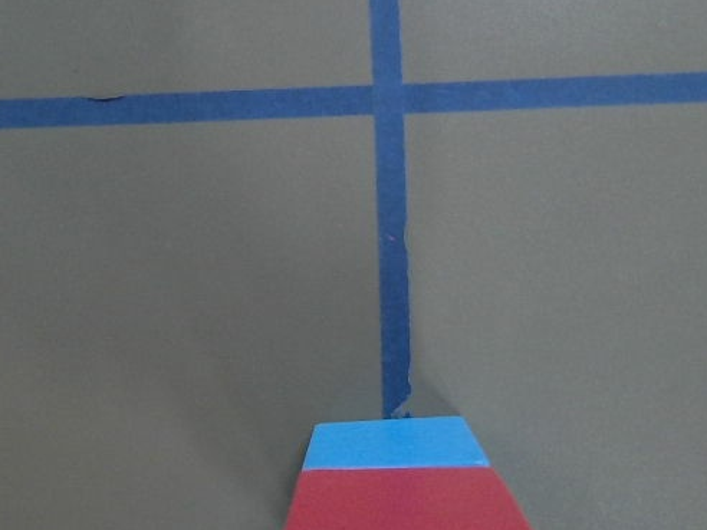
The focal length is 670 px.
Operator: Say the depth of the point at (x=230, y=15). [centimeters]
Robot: 22.5 centimeters
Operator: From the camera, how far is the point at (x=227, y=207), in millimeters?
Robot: 227 millimeters
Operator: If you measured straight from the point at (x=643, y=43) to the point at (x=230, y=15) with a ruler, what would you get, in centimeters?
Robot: 13.9 centimeters
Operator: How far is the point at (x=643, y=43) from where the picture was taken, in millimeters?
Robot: 222 millimeters
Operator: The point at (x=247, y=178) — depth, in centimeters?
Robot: 22.6 centimeters
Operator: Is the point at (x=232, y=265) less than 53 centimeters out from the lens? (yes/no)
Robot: Yes
